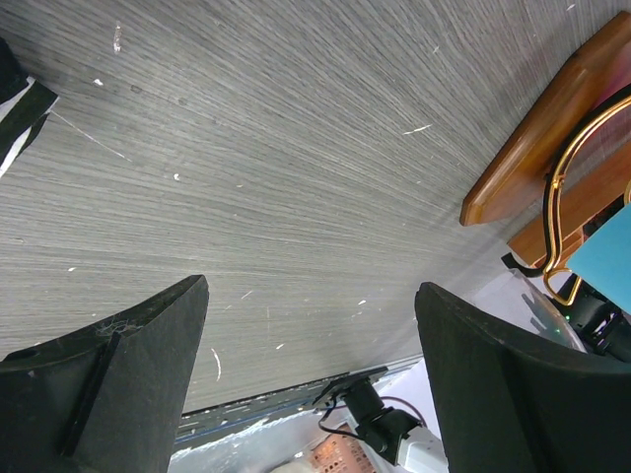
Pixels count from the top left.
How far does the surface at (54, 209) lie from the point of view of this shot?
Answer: 16.5 cm
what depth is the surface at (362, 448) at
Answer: 105.5 cm
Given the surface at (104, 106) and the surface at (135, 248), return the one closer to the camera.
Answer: the surface at (104, 106)
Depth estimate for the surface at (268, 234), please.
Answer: 25.8 cm
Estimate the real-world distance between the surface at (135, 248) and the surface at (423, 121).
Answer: 19.3 cm
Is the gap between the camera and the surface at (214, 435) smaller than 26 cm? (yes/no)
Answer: no
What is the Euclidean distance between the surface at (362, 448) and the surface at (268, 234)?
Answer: 99.9 cm
